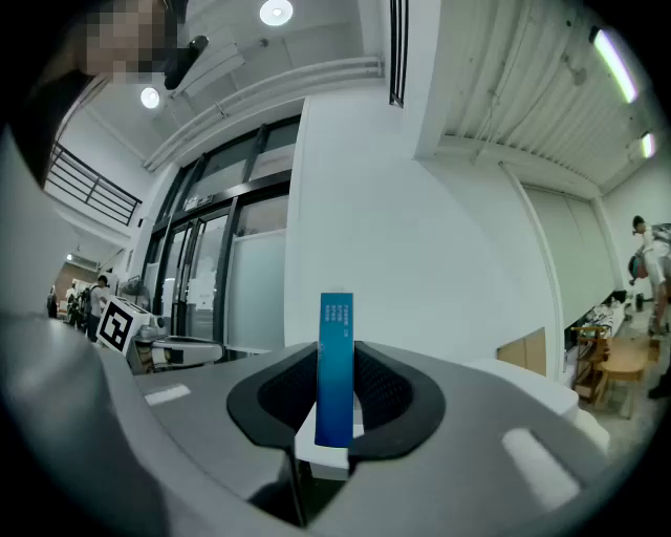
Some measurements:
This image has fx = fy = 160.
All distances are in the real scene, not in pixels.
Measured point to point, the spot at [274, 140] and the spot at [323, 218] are 249.4 centimetres apart.
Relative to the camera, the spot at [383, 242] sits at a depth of 106.5 centimetres.
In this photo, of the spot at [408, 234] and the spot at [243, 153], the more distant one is the spot at [243, 153].
